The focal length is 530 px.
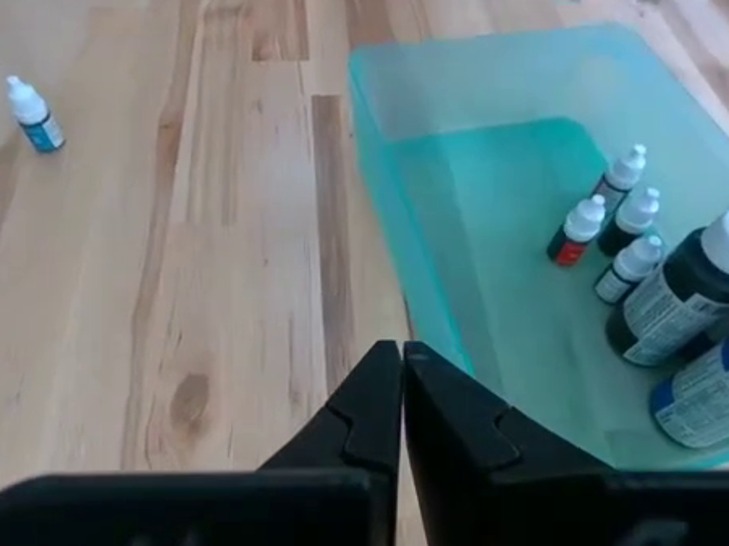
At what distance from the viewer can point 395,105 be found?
33.8 cm

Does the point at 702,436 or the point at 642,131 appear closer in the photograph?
the point at 702,436

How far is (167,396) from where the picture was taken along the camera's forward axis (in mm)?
249

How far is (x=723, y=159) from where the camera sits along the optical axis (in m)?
0.279

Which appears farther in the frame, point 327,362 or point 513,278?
point 513,278

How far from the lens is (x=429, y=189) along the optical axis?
0.333 metres

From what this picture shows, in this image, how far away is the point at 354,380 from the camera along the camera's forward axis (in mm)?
85

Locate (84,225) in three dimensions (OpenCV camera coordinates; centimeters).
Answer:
(-16.2, -2.7, 29.9)

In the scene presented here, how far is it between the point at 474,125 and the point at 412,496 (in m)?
0.247

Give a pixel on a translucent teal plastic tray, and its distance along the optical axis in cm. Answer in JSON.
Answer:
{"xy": [477, 205], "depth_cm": 32.8}

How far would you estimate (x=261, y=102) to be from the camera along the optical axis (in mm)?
365

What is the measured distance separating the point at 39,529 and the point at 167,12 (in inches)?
18.27

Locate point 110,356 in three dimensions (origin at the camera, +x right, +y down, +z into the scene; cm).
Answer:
(-12.6, 4.1, 25.8)

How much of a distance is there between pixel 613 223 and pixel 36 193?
339 mm

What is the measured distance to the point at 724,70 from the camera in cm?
42.5

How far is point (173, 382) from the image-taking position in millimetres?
254

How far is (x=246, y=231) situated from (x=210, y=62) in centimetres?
16.1

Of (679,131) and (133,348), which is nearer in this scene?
(133,348)
